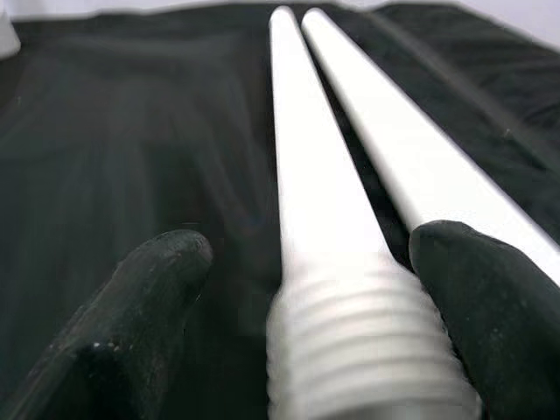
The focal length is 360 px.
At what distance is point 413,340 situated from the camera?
0.254 ft

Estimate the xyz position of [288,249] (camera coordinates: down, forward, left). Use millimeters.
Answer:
(15, 116, -3)

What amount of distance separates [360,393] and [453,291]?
30mm

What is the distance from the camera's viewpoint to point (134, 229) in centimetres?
17.0

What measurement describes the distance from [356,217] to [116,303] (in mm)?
81

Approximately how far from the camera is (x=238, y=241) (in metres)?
0.158

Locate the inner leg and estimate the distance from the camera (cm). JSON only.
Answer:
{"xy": [319, 201], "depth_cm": 12.7}

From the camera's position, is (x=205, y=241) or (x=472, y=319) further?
(x=205, y=241)

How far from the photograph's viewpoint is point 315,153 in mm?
148

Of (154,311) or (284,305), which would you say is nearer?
(154,311)

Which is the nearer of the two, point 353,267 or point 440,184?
point 353,267

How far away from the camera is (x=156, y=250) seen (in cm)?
7.7

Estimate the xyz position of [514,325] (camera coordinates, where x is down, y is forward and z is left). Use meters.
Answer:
(0.021, 0.062, -0.041)

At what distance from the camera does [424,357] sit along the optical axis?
75 mm

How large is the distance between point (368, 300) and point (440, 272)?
0.018 m

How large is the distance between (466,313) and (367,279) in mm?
24

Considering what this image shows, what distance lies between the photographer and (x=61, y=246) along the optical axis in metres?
0.167

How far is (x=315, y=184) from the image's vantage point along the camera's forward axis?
0.442 ft
